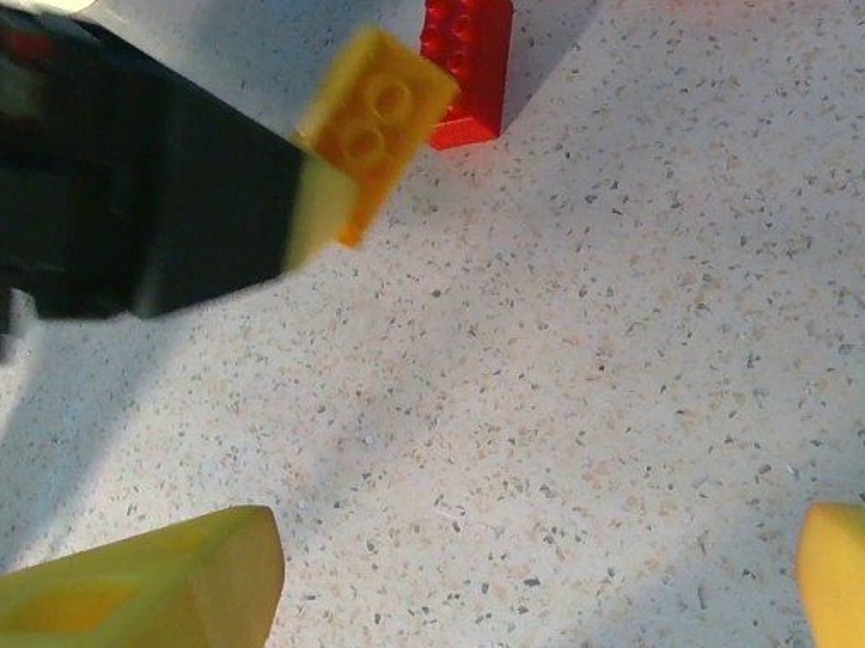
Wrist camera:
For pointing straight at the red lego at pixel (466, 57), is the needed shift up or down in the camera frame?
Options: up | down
up
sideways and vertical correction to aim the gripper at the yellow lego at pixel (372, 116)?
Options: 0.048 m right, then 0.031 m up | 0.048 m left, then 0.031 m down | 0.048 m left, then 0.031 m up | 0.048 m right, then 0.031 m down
0.048 m left, then 0.031 m up
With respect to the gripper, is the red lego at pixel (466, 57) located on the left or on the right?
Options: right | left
left
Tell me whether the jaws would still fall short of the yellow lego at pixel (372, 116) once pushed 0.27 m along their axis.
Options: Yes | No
No
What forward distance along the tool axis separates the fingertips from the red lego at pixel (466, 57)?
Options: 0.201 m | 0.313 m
0.201 m
